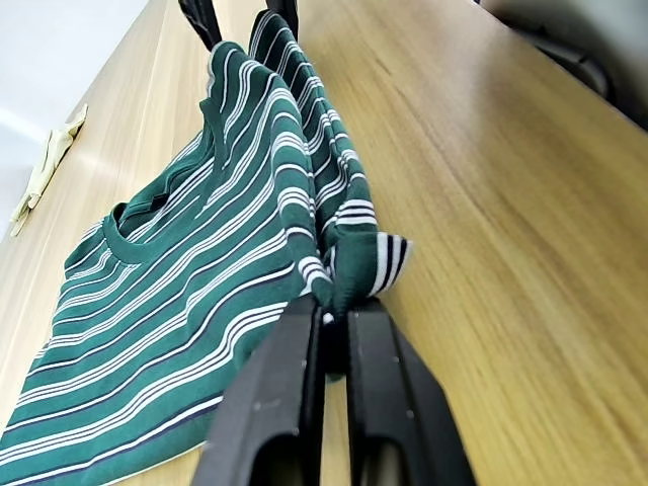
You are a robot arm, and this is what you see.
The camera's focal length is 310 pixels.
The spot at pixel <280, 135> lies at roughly 13 centimeters from the camera.
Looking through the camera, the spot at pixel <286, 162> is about 12 centimeters away.
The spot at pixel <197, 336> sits 13 centimeters from the camera.
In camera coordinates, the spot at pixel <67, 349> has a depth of 23 centimeters.
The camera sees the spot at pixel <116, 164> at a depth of 38 centimeters.
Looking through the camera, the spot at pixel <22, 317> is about 38 centimeters away.
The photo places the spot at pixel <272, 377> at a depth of 6 centimeters.
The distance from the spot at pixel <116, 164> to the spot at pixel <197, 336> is 36 centimeters.
